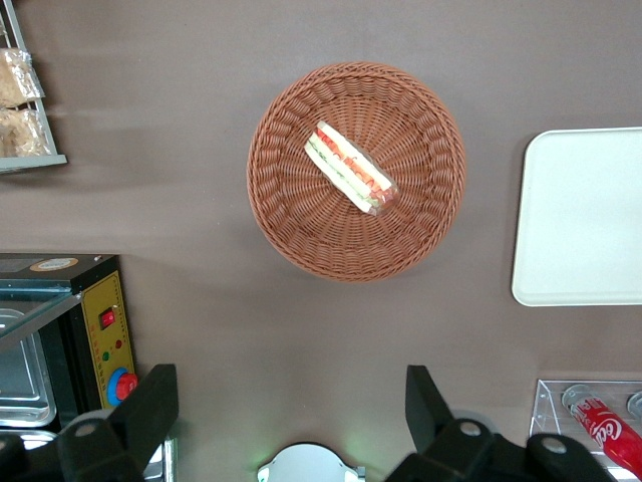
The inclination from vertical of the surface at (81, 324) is 10°.
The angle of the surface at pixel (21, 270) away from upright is 1°.
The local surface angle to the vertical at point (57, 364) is 83°.
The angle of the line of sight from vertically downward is 16°.
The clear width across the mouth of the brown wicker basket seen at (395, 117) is 0.273 m.
